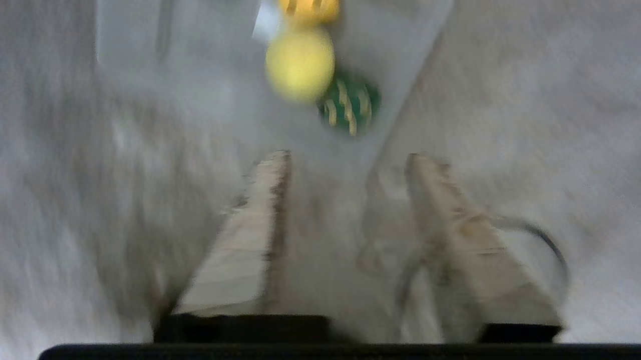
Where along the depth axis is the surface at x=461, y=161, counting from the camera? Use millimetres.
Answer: About 371 millimetres from the camera.
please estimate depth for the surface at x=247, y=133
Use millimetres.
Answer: Roughly 389 millimetres from the viewpoint.
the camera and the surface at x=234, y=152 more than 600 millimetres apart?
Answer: no
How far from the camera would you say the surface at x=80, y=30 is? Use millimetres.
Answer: Looks like 353 millimetres.
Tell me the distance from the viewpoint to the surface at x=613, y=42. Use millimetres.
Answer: That's 299 millimetres.
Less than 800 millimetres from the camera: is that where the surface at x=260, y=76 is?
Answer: yes
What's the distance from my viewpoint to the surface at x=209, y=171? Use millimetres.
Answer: Somewhere near 420 millimetres.
